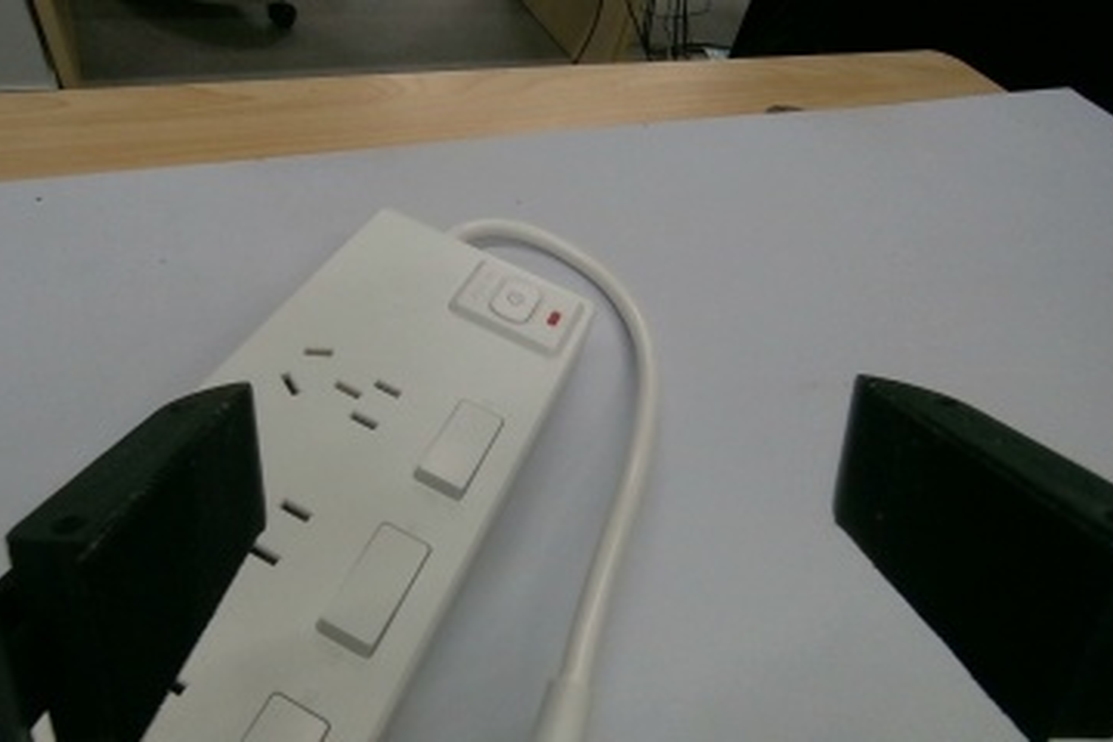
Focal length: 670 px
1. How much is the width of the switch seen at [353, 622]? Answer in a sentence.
To grasp the switch seen at [353, 622], the gripper must open about 1.3 cm.
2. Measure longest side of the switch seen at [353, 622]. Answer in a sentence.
The maximum extent of the switch seen at [353, 622] is roughly 2.9 cm.
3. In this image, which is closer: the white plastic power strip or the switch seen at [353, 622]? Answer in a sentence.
From the camera's viewpoint, the closer of the white plastic power strip and the switch seen at [353, 622] is the switch.
